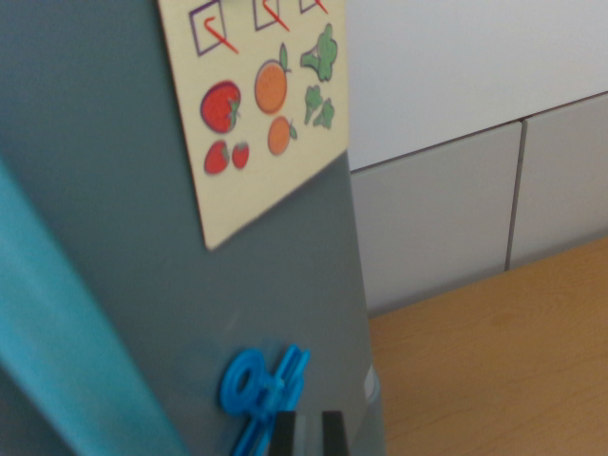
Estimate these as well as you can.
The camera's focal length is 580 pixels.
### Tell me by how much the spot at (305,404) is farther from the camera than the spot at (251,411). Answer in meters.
0.051

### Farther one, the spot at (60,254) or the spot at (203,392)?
spot at (203,392)

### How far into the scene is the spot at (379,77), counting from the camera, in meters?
0.415

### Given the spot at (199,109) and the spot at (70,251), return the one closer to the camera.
spot at (70,251)

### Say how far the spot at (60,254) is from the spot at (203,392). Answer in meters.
0.090

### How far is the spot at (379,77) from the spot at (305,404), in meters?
0.249

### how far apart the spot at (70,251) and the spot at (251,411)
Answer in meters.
0.105

